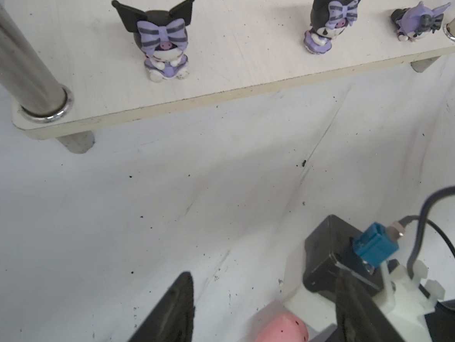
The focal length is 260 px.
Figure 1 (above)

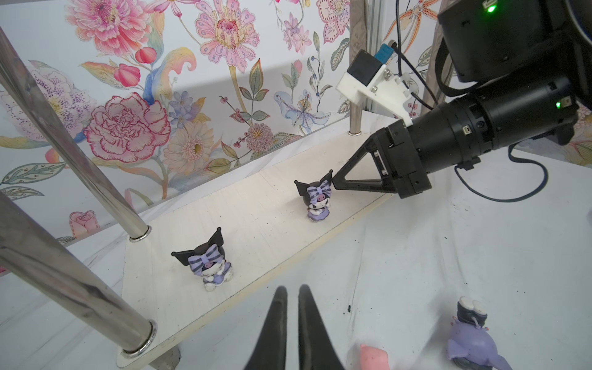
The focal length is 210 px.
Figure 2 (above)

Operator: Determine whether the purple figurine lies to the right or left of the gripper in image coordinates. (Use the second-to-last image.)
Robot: right
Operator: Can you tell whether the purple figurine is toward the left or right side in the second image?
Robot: right
